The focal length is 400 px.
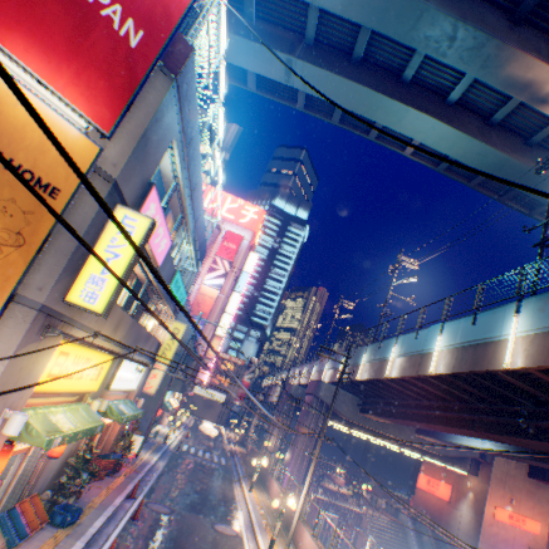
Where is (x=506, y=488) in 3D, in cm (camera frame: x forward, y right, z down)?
(3352, 2071, 1900)

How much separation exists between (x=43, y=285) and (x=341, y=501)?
36.3 meters

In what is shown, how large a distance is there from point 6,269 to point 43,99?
319cm

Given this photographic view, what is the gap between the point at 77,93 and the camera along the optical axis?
825 centimetres

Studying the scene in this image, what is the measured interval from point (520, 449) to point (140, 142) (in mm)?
25040

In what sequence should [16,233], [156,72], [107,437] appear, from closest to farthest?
1. [16,233]
2. [156,72]
3. [107,437]

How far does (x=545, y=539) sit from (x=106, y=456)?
37359mm

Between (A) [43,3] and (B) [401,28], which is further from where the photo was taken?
(B) [401,28]

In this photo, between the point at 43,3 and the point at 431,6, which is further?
the point at 431,6

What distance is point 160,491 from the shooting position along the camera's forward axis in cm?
2101

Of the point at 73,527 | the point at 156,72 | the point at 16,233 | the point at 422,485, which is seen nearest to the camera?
the point at 16,233

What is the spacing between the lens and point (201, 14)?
1084cm

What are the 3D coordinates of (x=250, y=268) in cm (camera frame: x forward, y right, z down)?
(6198, -335, -85)

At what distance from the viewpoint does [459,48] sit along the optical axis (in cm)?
1800

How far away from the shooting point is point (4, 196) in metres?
7.50

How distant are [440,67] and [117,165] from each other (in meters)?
18.9

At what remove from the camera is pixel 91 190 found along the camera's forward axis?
2365 mm

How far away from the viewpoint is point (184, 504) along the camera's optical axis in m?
20.3

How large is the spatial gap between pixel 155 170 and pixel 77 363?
19.1ft

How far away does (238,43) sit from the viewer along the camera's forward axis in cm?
2303

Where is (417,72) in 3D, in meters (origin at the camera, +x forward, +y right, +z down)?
(21.79, 7.95, -11.08)

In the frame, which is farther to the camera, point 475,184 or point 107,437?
point 475,184

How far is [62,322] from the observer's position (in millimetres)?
9425
